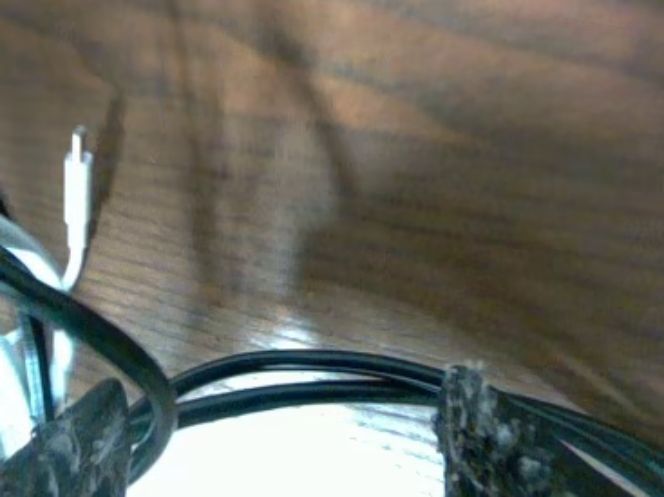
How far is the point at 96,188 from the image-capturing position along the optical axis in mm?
150

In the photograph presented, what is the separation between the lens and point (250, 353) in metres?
0.141

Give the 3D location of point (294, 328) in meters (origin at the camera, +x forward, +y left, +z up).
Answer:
(0.139, 0.009, -0.019)

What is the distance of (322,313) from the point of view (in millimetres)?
138

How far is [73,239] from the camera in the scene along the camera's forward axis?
0.151 metres

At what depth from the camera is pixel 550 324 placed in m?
0.128

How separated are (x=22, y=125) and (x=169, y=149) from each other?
0.047 metres

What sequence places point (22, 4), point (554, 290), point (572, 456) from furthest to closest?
1. point (22, 4)
2. point (554, 290)
3. point (572, 456)

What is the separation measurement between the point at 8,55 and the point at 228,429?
0.392ft

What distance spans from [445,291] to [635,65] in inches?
2.37

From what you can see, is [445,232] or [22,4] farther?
[22,4]

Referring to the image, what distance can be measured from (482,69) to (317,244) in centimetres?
5.3

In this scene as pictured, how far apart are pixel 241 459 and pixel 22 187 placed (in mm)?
94

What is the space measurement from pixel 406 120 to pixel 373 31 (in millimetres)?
22

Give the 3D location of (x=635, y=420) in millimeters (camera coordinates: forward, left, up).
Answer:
(126, -61, -34)

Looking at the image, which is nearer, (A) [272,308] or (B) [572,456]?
(B) [572,456]

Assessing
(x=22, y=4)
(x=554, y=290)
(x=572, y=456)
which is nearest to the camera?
(x=572, y=456)

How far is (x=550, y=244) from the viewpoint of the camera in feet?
0.420

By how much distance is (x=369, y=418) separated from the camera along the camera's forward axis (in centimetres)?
13.6

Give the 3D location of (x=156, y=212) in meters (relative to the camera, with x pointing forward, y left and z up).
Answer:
(0.146, 0.045, 0.009)

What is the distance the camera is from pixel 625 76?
4.91 inches

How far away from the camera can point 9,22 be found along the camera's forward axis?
154 millimetres

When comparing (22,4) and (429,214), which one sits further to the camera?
(22,4)
